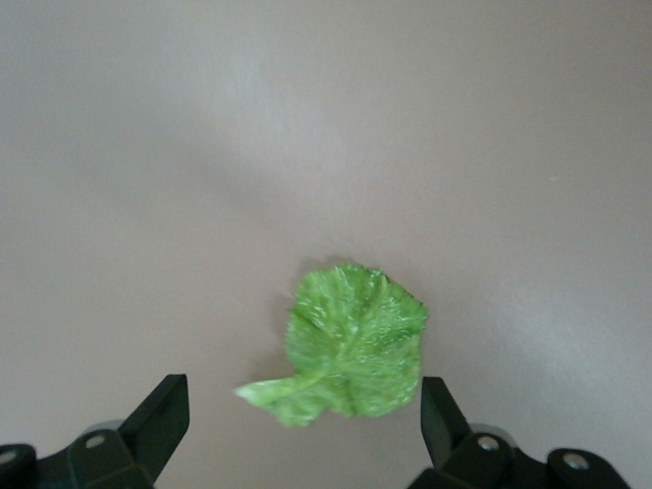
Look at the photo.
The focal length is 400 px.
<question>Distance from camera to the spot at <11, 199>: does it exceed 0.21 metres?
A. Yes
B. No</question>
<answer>A</answer>
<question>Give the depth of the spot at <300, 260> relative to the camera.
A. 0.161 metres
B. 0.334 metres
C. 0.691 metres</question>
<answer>B</answer>
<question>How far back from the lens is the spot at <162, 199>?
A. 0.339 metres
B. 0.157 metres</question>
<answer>A</answer>
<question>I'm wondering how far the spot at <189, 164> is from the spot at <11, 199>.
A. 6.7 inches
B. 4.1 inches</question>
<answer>A</answer>
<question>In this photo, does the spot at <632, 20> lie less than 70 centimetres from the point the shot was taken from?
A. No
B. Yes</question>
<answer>B</answer>
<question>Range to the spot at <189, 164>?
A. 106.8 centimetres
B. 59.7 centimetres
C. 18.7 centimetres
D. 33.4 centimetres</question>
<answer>D</answer>
